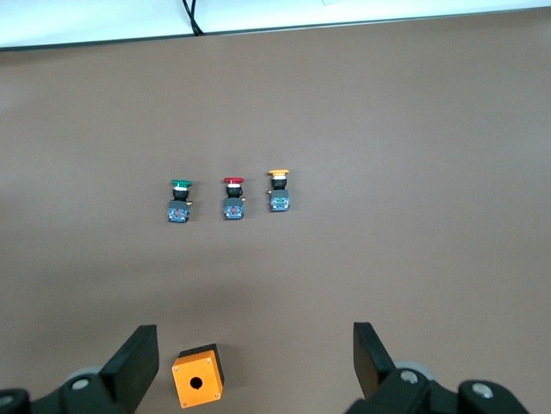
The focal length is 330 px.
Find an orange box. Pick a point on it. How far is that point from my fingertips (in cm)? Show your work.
Where the fingertips would meet: at (255, 329), depth: about 16.4 cm
Orange box: at (198, 373), depth: about 58.3 cm
Forward = object depth - fingertip depth = 58.3 - 16.4 = 41.9 cm
Right of the fingertips: about -12.9 cm
Down from the fingertips: about 23.0 cm
Straight-line distance = sqrt(forward^2 + right^2 + down^2) = sqrt(41.9^2 + (-12.9)^2 + 23.0^2) = 49.5 cm
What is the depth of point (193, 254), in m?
0.644
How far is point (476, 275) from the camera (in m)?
0.664
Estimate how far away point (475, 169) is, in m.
0.661
